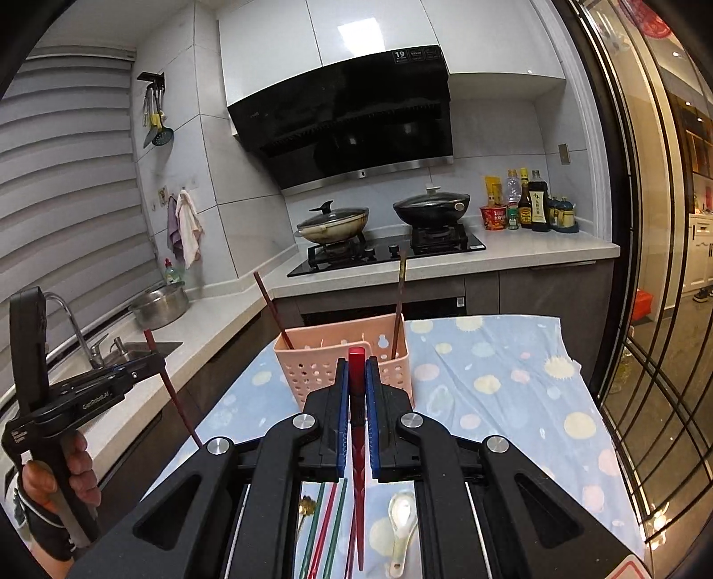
Tell me the distance from the viewpoint to the gold spoon seen at (x=306, y=506). Answer in a sentence.
By my estimate, the gold spoon seen at (x=306, y=506) is 26.8 cm from the camera.
Tell me the distance from the viewpoint to the ceramic spoon seen at (x=401, y=521). Answer in a sentence.
By my estimate, the ceramic spoon seen at (x=401, y=521) is 23.5 cm from the camera.
Tell me the distance from the viewpoint to the spot at (x=289, y=207). Answer in a sentence.
By my estimate, the spot at (x=289, y=207) is 145.4 cm from the camera.
Tell me the distance from the viewpoint to the spot at (x=246, y=308). Answer in a sentence.
By my estimate, the spot at (x=246, y=308) is 84.0 cm from the camera.
Tell me the distance from the viewpoint to the spot at (x=182, y=275). Answer in a sentence.
By my estimate, the spot at (x=182, y=275) is 106.0 cm from the camera.
Tell me the distance from the viewpoint to the spot at (x=297, y=267). Answer in a sentence.
By my estimate, the spot at (x=297, y=267) is 115.8 cm from the camera.
What is the range offset of the spot at (x=320, y=143) behind the spot at (x=165, y=360)? Answer in a sentence.
Seen from the camera, the spot at (x=320, y=143) lies further off than the spot at (x=165, y=360) by about 54.0 cm.
What distance is the spot at (x=380, y=509) from the camera at? Answer in a sentence.
The spot at (x=380, y=509) appears at a camera distance of 25.6 cm.
